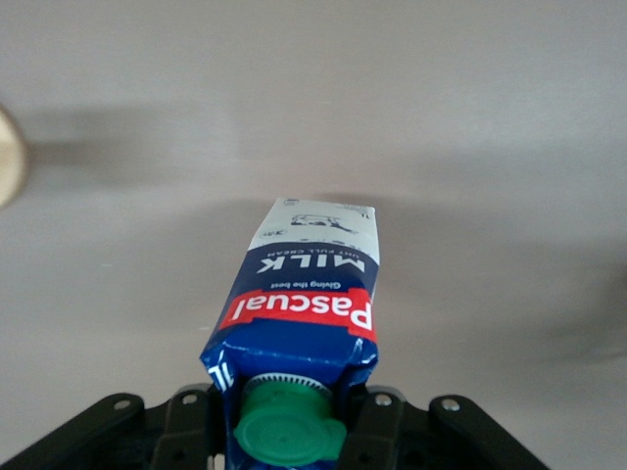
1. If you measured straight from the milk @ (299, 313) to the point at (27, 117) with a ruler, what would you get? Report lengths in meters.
0.377 m.
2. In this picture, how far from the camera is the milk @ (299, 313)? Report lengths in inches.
5.0 in.
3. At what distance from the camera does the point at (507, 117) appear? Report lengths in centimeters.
35.9 cm.
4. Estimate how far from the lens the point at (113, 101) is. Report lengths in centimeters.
35.2 cm.
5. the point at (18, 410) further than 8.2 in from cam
Yes.
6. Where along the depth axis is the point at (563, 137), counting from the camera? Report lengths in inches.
14.3 in.
